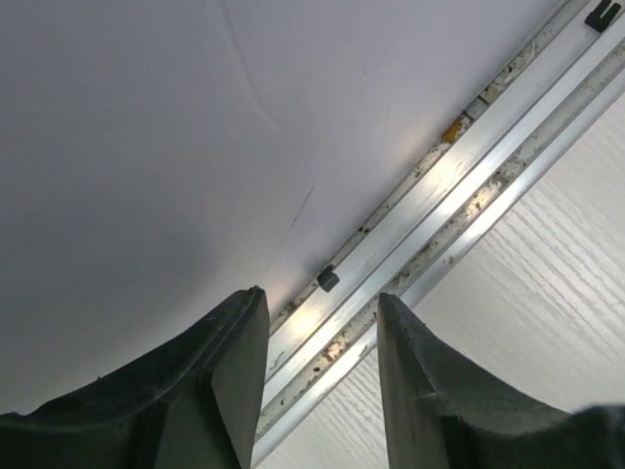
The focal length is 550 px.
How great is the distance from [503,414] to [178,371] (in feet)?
0.17

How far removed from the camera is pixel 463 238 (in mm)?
271

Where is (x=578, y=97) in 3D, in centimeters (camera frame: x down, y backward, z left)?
(-6.7, -26.2, -13.0)

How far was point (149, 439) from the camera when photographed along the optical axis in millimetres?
67

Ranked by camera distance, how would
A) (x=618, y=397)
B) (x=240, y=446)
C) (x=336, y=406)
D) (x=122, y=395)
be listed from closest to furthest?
(x=122, y=395) → (x=240, y=446) → (x=618, y=397) → (x=336, y=406)

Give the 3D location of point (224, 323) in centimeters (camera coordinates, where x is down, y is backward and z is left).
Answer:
(1.9, -11.7, 1.9)

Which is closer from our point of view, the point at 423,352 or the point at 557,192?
the point at 423,352

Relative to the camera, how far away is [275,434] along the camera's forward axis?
29.2 cm

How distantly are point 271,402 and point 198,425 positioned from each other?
0.704ft

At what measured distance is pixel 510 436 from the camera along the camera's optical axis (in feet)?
0.14

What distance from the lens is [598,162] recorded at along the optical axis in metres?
0.25

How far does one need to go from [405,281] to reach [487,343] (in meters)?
0.05

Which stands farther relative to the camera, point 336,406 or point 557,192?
point 336,406

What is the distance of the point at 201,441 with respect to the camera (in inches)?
3.52

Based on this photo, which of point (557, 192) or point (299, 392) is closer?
point (557, 192)

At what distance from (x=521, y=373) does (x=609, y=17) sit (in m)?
0.18

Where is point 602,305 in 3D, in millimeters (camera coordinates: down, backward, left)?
(33, -251, -136)

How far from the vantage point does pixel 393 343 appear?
11.0cm

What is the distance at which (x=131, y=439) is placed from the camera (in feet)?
0.20

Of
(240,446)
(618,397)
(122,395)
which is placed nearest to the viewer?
(122,395)

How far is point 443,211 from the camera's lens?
275mm

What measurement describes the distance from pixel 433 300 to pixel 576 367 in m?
0.07

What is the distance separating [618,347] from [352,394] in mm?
129
